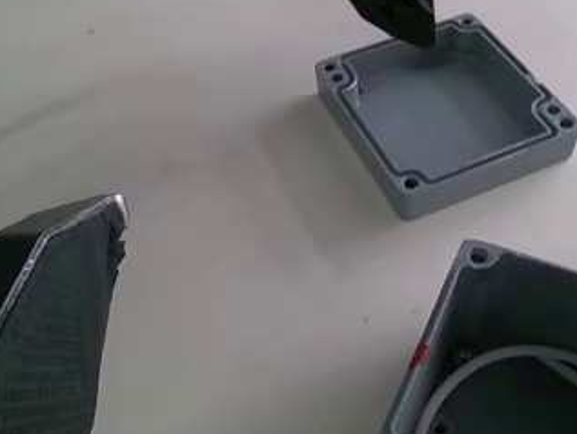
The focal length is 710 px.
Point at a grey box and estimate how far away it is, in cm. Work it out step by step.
Location: (452, 119)
Edges: (353, 146), (532, 75)
Apparent size = √((532 − 353)² + (146 − 75)²) = 193 px
Physical size ≈ 7.3 cm
Depth = focal length × physical size / apparent size = 710 × 7.3 / 193 = 26.9 cm
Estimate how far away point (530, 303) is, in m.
0.194
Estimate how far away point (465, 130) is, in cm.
26.6
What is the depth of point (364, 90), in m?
0.284
